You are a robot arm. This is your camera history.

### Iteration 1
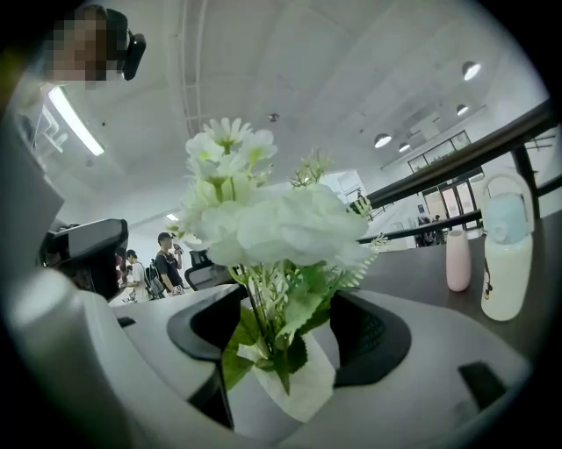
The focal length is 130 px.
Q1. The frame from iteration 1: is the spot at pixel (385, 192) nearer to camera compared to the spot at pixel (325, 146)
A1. Yes


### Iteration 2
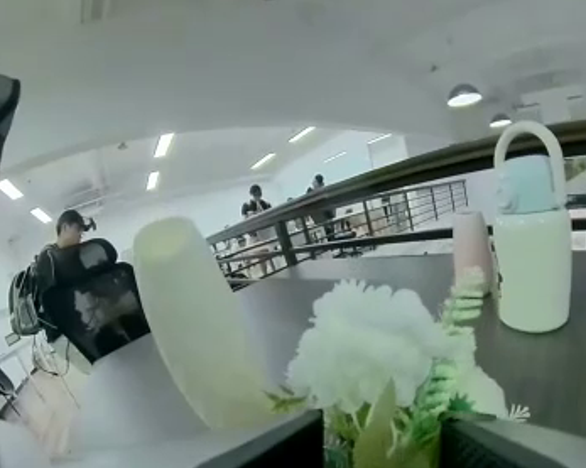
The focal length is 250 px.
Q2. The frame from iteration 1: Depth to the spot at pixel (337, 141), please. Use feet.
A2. Around 13.7 feet

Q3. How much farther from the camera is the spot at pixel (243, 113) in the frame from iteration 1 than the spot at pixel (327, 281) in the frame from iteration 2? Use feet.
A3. 5.2 feet

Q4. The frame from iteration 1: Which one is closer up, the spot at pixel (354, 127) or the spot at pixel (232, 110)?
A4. The spot at pixel (232, 110)

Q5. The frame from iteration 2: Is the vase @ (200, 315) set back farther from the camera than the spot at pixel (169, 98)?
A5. No

